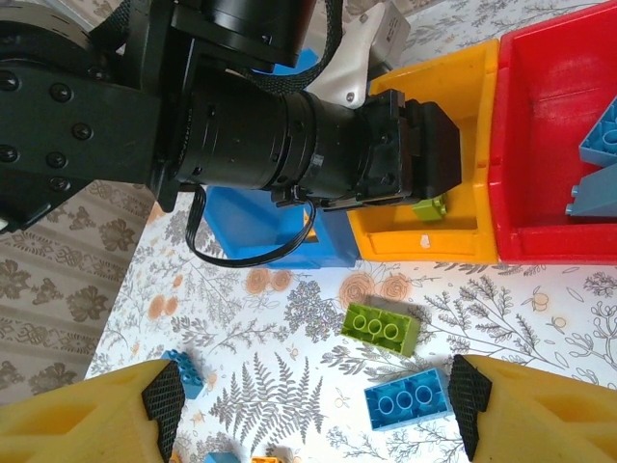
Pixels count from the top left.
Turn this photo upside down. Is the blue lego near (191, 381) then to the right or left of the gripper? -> Right.
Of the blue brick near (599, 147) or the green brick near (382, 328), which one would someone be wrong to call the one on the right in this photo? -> The green brick.
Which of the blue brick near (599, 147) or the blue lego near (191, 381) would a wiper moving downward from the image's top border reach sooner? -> The blue brick.
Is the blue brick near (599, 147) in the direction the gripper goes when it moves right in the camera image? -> Yes.
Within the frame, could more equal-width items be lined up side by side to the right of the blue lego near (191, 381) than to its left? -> Yes.
